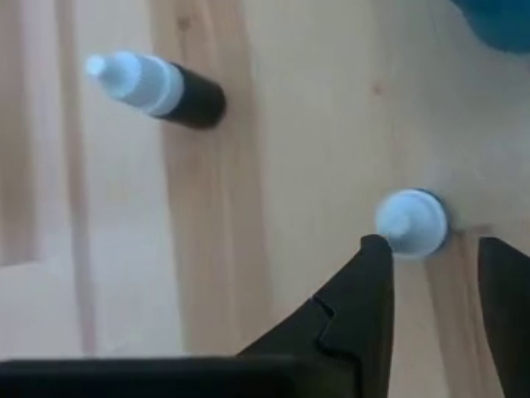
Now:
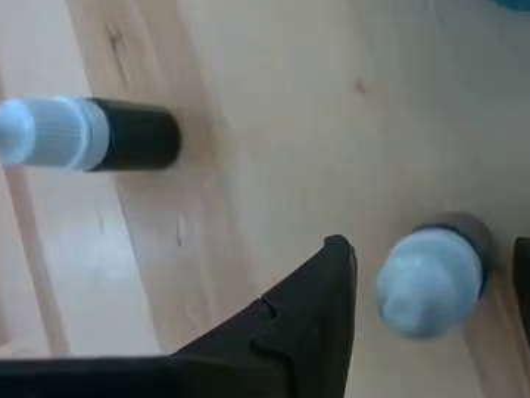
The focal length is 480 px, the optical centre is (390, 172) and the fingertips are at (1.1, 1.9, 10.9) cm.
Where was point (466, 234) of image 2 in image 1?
[438, 206]
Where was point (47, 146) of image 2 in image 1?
[141, 91]
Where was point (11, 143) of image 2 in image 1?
[120, 82]
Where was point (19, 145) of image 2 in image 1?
[125, 85]
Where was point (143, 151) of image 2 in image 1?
[199, 110]
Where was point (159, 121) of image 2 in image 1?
[215, 90]
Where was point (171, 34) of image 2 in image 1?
[231, 25]
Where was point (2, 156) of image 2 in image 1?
[108, 91]
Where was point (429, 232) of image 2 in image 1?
[416, 187]
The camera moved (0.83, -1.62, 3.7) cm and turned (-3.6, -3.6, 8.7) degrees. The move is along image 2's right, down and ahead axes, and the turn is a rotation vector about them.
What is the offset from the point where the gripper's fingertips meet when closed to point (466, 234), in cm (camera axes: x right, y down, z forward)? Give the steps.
Same point in image 1: (438, 206)
Lens distortion: small
Without the rotation = (438, 206) rotated by (3.6, 3.6, -8.7) degrees = (471, 166)
Shift in y = 166 - 234 = -68 px
Pixels from centre = 166 - 172 = -6 px
Depth = (focal length * move down - pixels from centre * move ahead) / shift = (480 * (-1.62) - (-6) * 3.7) / (-68) = (-777.6 - (-22.2)) / (-68) = -755.4 / (-68) = 11.1 cm
Right of the camera = (x - centre x) * depth / focal length = (466 - 390) * 11.1 / 480 = 1.8 cm
Down from the camera = (y - centre y) * depth / focal length = (234 - 172) * 11.1 / 480 = 1.4 cm
From the fingertips = (right, down, depth) - fingertips = (1.8, 1.4, 11.1) - (1.1, 1.9, 10.9) = (0.7, -0.5, 0.2) cm
Would the fingertips close on that exact spot? yes
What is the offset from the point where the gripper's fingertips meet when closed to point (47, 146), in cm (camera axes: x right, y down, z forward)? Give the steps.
Same point in image 1: (141, 91)
Lens distortion: small
Without the rotation = (141, 91) rotated by (3.6, 3.6, -8.7) degrees = (164, 98)
Shift in x = 164 - 47 = 117 px
Pixels from centre = 164 - 390 = -226 px
Depth = (focal length * move right - pixels from centre * move ahead) / shift = (480 * 0.83 - (-226) * 3.7) / 117 = (398.4 - (-836.2)) / 117 = 1234.6 / 117 = 10.6 cm
Right of the camera = (x - centre x) * depth / focal length = (47 - 390) * 10.6 / 480 = -7.6 cm
Down from the camera = (y - centre y) * depth / focal length = (146 - 172) * 10.6 / 480 = -0.6 cm
From the fingertips = (right, down, depth) - fingertips = (-7.6, -0.6, 10.6) - (1.1, 1.9, 10.9) = (-8.7, -2.5, -0.3) cm
Would the fingertips close on that exact spot? no
